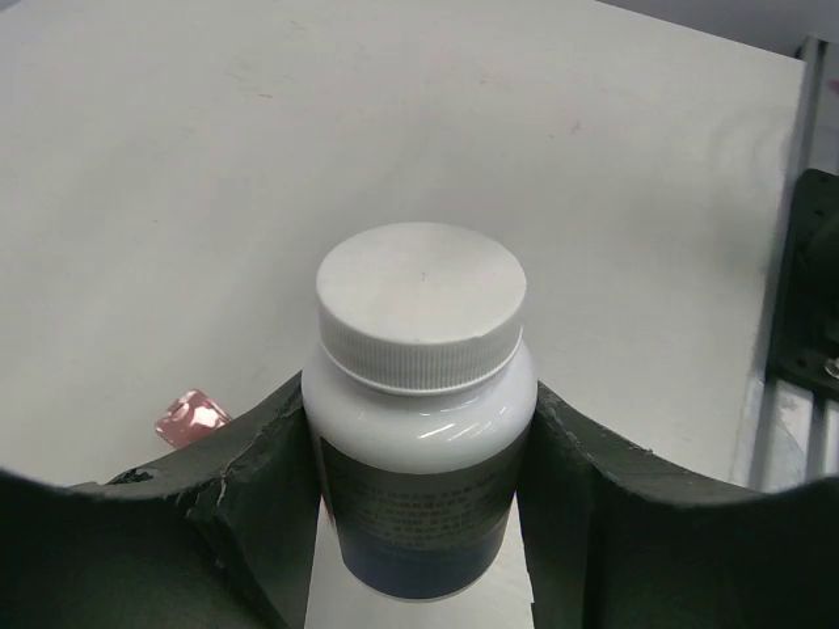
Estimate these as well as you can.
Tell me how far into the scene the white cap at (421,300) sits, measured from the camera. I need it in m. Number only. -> 0.089
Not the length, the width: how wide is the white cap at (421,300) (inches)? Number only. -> 1.4
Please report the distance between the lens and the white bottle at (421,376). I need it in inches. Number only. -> 3.4
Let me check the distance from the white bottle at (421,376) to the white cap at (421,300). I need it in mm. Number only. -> 13
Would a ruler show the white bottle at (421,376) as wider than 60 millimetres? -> no
